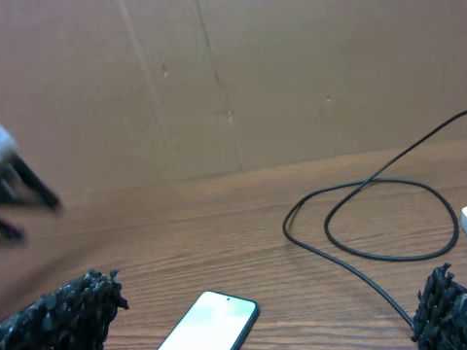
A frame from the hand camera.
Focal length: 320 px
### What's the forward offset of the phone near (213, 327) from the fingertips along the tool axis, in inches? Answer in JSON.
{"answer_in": 5.9}

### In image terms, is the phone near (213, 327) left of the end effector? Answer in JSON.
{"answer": true}

